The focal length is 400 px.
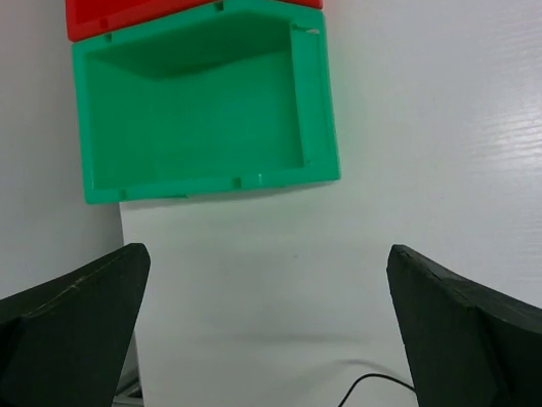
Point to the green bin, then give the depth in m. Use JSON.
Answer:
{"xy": [197, 110], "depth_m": 0.338}

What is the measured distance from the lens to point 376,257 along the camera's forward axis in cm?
29.3

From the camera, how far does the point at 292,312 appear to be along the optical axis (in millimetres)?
321

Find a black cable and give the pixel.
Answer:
(341, 404)

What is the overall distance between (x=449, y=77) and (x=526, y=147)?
6.7 centimetres

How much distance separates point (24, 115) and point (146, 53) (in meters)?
0.18

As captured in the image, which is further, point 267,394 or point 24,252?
point 24,252

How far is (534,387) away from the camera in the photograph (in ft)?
0.21

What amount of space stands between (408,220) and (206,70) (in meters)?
0.20

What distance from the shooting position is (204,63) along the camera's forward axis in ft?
1.07

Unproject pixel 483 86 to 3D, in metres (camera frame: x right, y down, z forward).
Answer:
(0.140, -0.077, 0.259)

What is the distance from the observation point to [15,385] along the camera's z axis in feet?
0.26

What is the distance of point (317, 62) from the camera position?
268mm

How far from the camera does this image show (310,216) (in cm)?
31.0

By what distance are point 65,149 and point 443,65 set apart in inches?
14.82

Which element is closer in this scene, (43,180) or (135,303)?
(135,303)

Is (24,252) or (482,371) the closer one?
(482,371)

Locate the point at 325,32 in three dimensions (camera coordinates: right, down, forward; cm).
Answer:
(3.7, -11.7, 27.4)

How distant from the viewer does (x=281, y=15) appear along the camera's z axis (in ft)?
0.87
